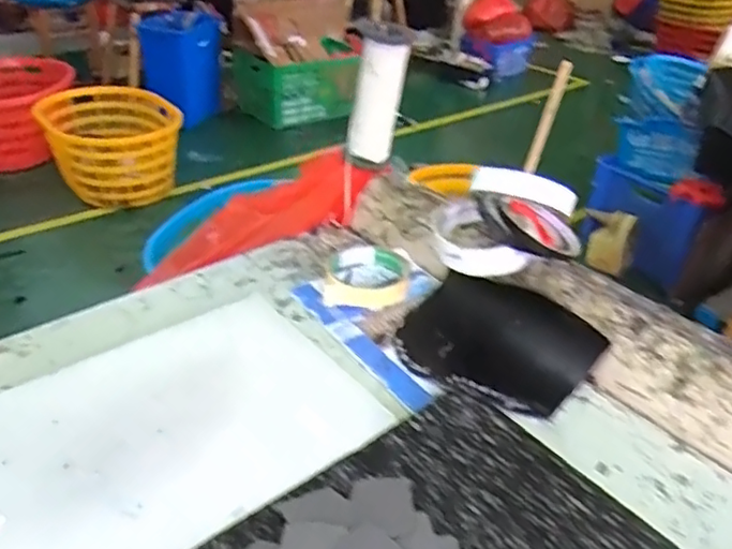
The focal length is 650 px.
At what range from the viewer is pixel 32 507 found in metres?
0.412

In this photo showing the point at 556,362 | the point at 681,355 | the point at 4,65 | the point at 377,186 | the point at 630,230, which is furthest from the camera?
the point at 4,65

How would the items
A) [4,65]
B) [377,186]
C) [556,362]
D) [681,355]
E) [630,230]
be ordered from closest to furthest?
1. [681,355]
2. [556,362]
3. [377,186]
4. [630,230]
5. [4,65]

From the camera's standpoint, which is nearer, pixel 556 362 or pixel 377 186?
pixel 556 362

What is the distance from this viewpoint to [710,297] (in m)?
2.125

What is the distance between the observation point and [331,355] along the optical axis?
1.895 feet

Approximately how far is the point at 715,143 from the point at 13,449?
2219 millimetres

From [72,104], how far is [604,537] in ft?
7.880

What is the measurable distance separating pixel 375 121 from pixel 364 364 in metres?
0.269

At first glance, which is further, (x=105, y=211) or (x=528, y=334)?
(x=105, y=211)

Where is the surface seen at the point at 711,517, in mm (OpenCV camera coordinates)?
(242, 170, 458)

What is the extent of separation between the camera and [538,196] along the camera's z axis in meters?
0.599

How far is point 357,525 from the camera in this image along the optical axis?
0.406 meters

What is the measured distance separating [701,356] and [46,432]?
48.5 cm

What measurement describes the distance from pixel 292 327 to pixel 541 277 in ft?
0.758

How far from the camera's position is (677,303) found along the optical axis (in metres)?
2.113

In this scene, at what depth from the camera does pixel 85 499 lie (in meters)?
0.416

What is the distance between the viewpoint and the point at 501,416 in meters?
0.500

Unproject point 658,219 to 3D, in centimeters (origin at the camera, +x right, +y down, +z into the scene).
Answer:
(91.8, -17.3, 204.6)

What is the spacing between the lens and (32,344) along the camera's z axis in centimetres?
57.8

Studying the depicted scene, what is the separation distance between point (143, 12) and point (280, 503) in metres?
2.587

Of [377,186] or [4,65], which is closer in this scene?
[377,186]

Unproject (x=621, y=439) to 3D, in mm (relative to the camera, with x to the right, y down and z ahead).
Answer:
(203, 131, 518)
